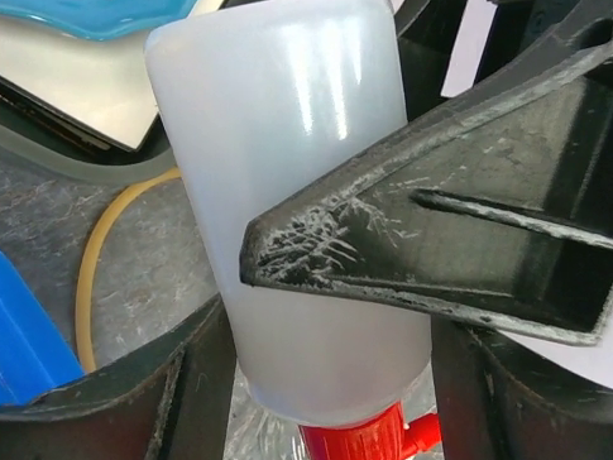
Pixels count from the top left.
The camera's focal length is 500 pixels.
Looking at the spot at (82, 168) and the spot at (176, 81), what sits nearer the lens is the spot at (176, 81).
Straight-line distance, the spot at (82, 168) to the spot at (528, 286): 202 mm.
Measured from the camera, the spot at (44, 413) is 64 mm away.
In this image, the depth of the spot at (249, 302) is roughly 119 mm.
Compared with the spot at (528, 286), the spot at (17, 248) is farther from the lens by 157 mm.
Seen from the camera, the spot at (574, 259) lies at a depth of 108 mm.
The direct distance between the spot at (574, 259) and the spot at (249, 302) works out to 76 mm.
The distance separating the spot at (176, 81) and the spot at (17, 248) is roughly 208 mm.
